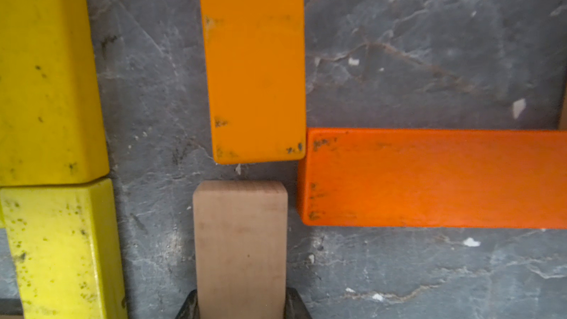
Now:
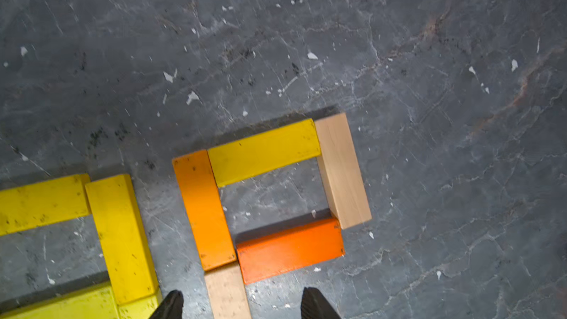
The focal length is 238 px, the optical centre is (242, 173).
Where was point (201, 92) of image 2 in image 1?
out of view
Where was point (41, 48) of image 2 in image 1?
out of view
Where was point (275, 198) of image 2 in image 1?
[436, 39]
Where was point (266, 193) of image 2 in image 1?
[417, 17]
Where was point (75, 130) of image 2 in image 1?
out of view
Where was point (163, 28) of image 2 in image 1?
out of view
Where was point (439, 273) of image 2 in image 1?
out of view
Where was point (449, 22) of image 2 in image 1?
out of view
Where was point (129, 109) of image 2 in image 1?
out of view
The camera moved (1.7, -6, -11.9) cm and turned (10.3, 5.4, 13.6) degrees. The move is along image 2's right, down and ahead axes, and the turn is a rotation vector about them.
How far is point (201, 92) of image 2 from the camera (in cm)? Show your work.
In image 1: out of view, so can't triangulate
Estimated depth ~ 20.2 cm
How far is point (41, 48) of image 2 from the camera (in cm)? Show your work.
In image 1: out of view, so can't triangulate
Estimated depth ~ 18.8 cm
